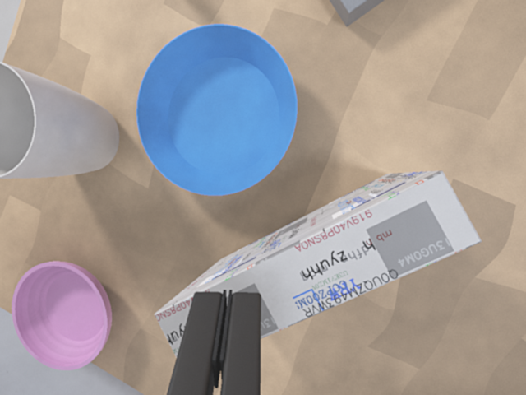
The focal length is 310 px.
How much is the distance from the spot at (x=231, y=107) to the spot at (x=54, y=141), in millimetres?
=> 132
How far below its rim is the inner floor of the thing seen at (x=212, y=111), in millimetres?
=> 22
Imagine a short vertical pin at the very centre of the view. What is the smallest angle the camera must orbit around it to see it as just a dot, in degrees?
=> 11
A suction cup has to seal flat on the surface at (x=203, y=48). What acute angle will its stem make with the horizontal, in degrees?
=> 35
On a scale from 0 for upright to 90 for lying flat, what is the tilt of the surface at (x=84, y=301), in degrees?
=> 90
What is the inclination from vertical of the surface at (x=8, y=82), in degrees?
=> 2
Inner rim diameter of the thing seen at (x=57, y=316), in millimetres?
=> 94
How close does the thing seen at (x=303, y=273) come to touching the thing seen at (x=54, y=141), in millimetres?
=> 132
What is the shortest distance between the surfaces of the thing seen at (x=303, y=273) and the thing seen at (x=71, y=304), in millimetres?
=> 106
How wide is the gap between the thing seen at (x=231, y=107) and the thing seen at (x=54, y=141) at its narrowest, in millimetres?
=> 32
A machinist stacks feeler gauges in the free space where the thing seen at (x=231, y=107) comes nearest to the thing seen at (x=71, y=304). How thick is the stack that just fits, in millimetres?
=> 117
